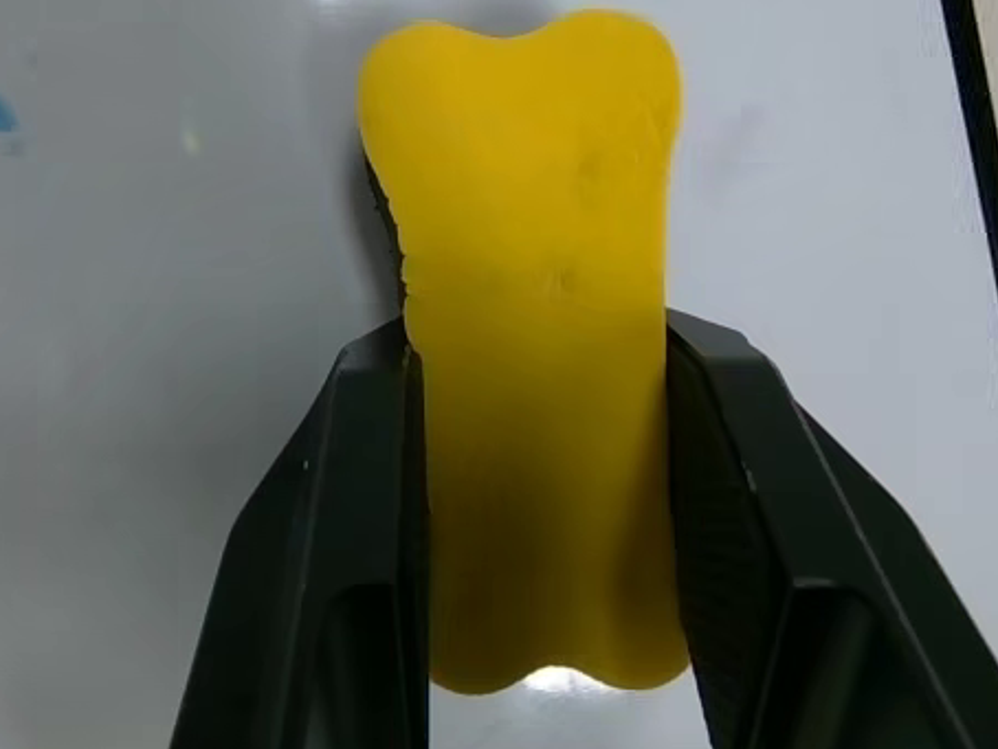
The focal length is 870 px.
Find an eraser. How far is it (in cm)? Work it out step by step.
Pixel: (526, 334)
Endpoints: (518, 36), (535, 670)
Size in pixels = √((535 - 518)² + (670 - 36)²) = 634 px
Physical size ≈ 6.4 cm
Distance from the camera = focal length · physical size / size in pixels = 870 · 6.4 / 634 = 8.8 cm
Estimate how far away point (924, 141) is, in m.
0.122
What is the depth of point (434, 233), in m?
0.085
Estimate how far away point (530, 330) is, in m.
0.084
